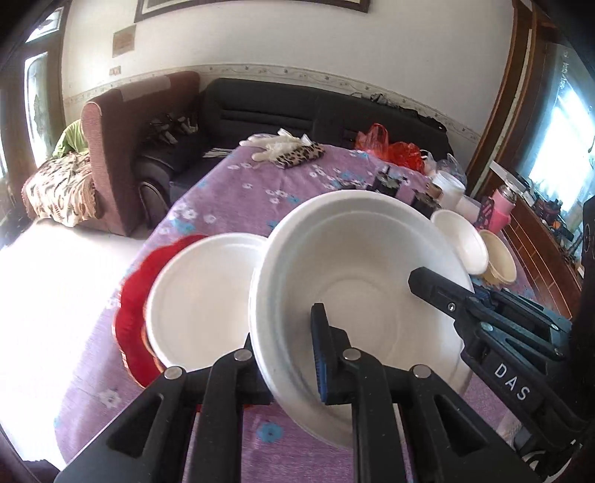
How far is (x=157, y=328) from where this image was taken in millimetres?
167

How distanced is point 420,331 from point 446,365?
32 millimetres

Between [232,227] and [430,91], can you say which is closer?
[232,227]

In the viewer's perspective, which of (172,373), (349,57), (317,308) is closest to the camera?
(172,373)

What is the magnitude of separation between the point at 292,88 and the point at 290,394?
164.5 centimetres

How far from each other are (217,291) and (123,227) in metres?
1.375

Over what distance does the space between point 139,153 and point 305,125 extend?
1.034 m

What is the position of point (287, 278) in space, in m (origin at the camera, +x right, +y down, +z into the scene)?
(-0.005, 0.013, 0.109)

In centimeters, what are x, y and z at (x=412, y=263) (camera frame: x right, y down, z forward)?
(7.8, 0.9, 14.2)

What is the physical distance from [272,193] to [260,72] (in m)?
1.495

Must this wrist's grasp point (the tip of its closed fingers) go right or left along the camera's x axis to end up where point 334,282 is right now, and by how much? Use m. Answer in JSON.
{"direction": "right", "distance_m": 0.024}

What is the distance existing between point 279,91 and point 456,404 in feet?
5.383

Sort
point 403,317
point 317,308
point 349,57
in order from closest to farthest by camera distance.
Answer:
point 317,308 → point 403,317 → point 349,57

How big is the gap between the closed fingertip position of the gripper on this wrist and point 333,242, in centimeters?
4.6

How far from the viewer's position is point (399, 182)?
0.467m

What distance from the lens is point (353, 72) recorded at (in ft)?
4.069

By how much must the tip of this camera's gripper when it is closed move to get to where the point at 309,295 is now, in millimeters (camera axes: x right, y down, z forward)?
(7, -8, 4)

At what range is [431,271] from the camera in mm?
127

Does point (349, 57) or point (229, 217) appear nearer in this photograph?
point (229, 217)

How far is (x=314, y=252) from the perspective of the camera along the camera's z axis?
0.130 metres

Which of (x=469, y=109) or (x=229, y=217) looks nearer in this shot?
(x=229, y=217)

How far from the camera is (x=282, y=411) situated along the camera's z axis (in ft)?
0.607

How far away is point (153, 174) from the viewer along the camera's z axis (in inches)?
41.11

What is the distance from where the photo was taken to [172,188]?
3.500ft

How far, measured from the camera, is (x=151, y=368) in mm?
157

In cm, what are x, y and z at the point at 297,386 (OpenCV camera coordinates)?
(0.0, 5.1, 7.4)

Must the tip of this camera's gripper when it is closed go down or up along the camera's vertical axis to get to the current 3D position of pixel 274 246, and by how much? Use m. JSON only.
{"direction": "up", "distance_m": 0.037}
